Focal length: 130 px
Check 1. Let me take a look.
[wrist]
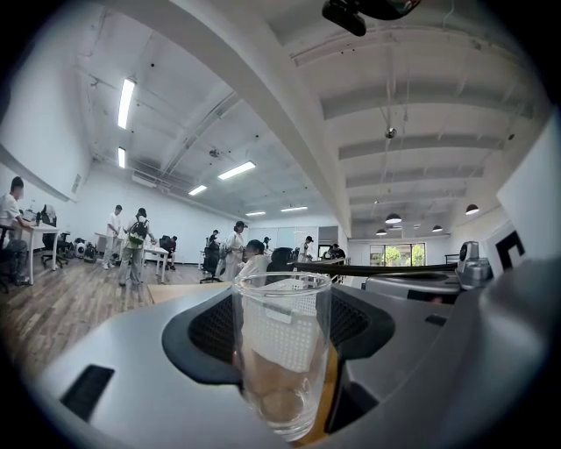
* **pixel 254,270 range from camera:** 1.29 m
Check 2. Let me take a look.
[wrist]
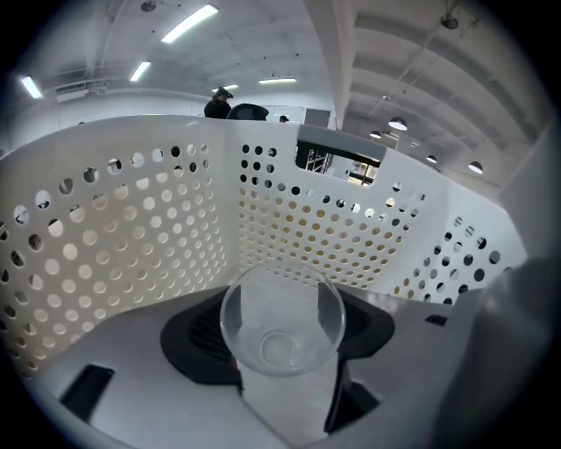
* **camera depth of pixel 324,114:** 3.72 m
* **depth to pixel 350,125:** 5.00 m
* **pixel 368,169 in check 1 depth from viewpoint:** 3.58 m
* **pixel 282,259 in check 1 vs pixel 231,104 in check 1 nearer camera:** pixel 282,259 in check 1
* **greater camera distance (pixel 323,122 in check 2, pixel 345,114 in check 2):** pixel 345,114 in check 2
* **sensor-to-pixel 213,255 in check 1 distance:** 3.57 m
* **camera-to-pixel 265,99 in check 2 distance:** 3.91 m
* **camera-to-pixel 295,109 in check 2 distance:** 3.91 m
